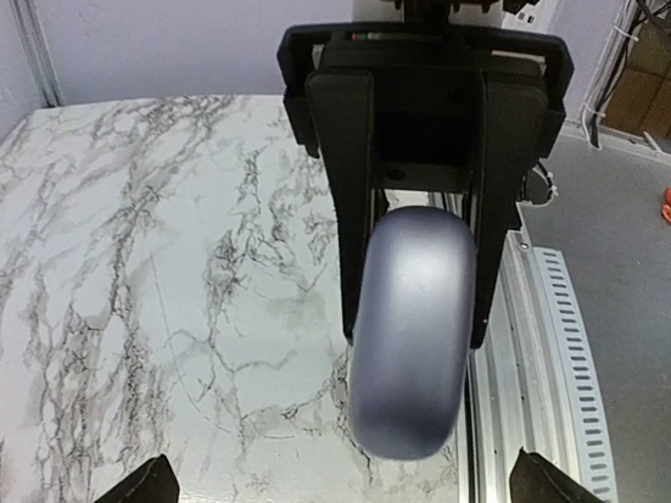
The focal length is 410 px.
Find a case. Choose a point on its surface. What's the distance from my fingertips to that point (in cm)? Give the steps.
Where the fingertips would meet: at (343, 485), depth ≈ 9.3 cm
Case: at (412, 329), depth ≈ 8.8 cm
Ahead = object depth - fingertip depth = 8.8 - 9.3 = -0.5 cm
Right of the fingertips ≈ 1.5 cm
Down from the fingertips ≈ -4.1 cm
Total distance = sqrt(ahead^2 + right^2 + down^2) = sqrt((-0.5)^2 + 1.5^2 + (-4.1)^2) = 4.4 cm
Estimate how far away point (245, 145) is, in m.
0.509
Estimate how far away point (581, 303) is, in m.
0.382
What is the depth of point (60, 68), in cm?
60.1
